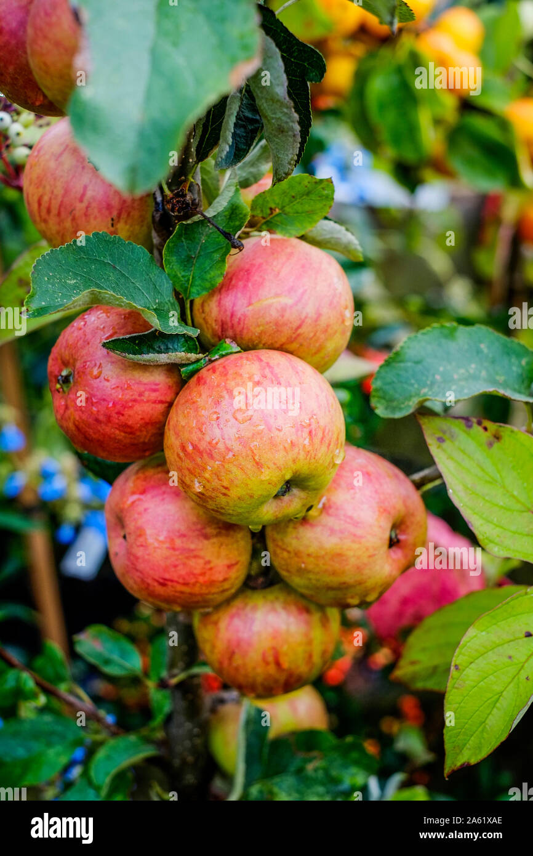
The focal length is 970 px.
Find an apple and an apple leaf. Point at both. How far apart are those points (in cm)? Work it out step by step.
Apple: pixel (255, 437), depth: about 36.4 cm
Apple leaf: pixel (104, 282), depth: about 37.3 cm
Difference in the image plane: about 8.4 cm
Depth difference = 37.3 - 36.4 = 0.9 cm
Distance = sqrt(difference in the image plane^2 + depth difference^2) = sqrt(8.4^2 + 0.9^2) = 8.4 cm
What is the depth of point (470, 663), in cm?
40.4
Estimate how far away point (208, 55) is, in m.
0.290
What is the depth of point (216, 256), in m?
0.385
